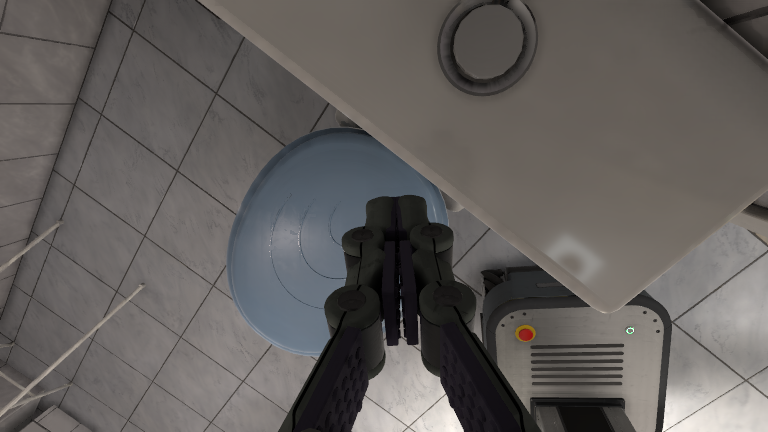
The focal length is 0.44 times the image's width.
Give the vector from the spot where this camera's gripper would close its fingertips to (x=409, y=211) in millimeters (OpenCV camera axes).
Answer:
(4, -11, -6)

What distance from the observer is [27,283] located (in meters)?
1.42

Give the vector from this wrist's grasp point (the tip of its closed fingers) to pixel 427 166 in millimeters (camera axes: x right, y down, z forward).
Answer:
(25, -44, 105)

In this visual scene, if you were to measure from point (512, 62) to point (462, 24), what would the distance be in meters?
0.04

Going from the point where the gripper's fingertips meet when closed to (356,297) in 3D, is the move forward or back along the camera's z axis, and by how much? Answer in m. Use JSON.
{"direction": "back", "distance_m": 0.046}

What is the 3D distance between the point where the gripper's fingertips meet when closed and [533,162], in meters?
0.14

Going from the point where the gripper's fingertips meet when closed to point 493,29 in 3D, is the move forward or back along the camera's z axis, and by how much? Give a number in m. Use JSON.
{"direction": "forward", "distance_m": 0.064}

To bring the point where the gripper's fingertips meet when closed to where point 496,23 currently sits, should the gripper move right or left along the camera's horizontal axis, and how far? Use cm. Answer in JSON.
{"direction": "right", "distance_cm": 5.9}

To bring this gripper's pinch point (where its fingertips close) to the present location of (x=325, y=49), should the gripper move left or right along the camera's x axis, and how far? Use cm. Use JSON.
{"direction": "left", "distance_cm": 4.4}

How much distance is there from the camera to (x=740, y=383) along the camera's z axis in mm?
1071

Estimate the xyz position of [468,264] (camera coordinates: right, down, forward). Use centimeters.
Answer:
(26.4, 15.1, 109.6)

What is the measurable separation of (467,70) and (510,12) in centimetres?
3.7

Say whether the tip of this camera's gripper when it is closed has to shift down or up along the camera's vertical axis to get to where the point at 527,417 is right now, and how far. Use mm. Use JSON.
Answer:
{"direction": "down", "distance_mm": 31}

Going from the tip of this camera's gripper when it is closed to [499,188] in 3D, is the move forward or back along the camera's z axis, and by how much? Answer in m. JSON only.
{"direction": "forward", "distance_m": 0.101}

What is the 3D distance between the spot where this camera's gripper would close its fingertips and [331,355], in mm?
66

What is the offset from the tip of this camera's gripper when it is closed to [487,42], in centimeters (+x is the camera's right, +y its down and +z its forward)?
(5.5, -11.1, 6.7)

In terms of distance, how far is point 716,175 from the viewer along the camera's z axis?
217 millimetres

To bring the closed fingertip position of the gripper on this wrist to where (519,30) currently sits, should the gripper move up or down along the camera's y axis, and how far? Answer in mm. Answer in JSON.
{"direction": "up", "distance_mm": 116}

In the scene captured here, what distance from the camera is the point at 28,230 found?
4.352 feet

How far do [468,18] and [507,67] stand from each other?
36mm
